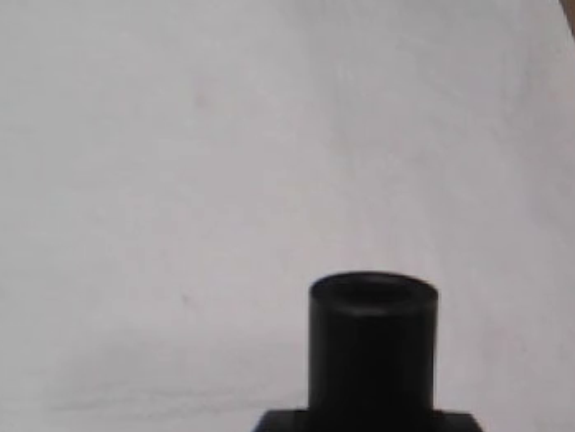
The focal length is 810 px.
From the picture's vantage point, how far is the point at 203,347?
308 millimetres

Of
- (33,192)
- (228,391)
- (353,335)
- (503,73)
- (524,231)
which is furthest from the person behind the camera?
(503,73)

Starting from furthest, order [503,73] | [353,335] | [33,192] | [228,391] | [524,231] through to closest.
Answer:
[503,73] > [524,231] > [33,192] > [228,391] > [353,335]

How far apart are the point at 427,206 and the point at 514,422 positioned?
0.351ft

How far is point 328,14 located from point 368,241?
0.148 metres

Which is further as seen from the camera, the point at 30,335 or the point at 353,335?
the point at 30,335

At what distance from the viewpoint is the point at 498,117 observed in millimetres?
415

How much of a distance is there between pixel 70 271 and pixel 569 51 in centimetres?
30.4

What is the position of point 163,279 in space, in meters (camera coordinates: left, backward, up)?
(0.048, -0.323, -0.025)

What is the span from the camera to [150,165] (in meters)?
0.355

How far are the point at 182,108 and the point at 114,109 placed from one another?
0.029 m

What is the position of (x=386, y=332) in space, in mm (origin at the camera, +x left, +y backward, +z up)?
(-13, -106, -15)

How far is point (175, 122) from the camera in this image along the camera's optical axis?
0.372 m

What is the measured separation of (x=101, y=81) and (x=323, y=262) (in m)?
0.132

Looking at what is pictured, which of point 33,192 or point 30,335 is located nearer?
point 30,335

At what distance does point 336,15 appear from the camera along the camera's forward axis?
1.440 ft

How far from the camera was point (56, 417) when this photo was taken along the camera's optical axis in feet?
0.927

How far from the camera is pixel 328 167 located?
1.224 feet

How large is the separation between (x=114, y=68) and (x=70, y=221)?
0.290ft

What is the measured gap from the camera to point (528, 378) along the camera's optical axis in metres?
0.324

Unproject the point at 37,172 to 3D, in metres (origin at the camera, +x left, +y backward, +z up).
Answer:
(0.100, -0.342, 0.017)

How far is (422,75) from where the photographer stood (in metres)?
0.424

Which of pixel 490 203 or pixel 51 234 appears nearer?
pixel 51 234
